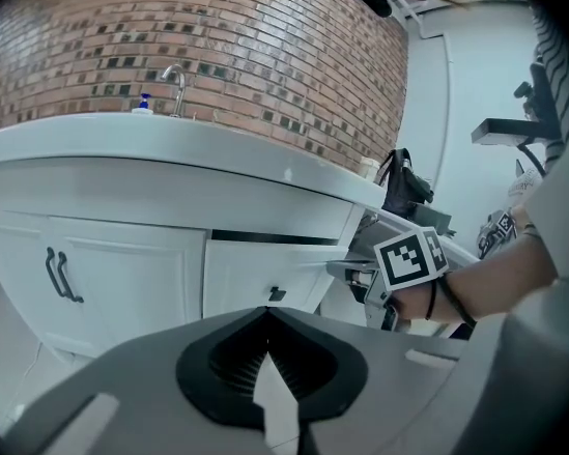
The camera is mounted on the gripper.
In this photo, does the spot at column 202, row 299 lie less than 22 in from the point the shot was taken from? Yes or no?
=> yes
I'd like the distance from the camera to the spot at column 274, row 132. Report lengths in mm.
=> 651 mm
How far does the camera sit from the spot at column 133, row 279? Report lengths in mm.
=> 194 mm
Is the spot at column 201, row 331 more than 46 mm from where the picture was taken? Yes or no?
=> yes
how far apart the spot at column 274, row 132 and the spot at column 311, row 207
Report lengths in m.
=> 0.544 m
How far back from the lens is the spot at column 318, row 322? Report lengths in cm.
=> 8.2 cm
